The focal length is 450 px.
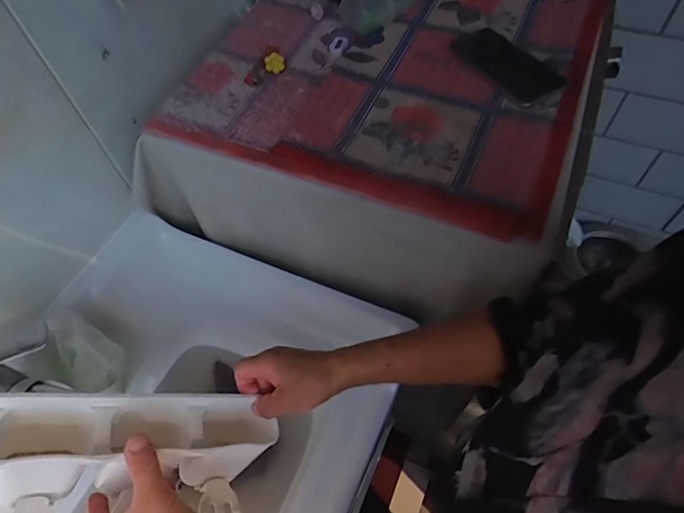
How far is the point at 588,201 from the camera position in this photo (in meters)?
1.32

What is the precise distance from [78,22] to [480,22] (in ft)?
1.79

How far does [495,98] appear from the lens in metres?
0.56

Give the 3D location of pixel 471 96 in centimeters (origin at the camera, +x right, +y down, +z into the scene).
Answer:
(16.4, -20.3, 56.7)

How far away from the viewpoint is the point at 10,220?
53.4 centimetres

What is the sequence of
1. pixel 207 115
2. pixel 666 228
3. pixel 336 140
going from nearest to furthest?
pixel 336 140, pixel 207 115, pixel 666 228

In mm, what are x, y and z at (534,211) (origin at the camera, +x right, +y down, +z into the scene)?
(206, -48, 477)

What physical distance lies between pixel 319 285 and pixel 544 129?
0.35m

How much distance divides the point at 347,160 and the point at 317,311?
23.6 cm

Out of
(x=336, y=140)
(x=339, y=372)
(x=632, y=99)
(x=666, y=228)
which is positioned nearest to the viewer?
(x=339, y=372)

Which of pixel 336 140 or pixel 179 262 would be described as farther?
pixel 179 262

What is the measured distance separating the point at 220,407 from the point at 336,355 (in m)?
0.13

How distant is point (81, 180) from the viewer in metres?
0.61

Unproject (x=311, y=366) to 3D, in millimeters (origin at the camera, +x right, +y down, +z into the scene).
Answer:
(-30, 106, 431)

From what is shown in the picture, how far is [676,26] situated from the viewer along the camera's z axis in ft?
2.78

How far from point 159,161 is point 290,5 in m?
0.37

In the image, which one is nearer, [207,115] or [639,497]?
[639,497]

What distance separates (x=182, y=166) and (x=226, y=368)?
1.023 ft

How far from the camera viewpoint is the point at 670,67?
929 millimetres

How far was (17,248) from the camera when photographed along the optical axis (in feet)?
1.83

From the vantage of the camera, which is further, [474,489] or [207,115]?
[207,115]

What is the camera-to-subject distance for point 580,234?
133.9 centimetres

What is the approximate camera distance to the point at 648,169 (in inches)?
45.83
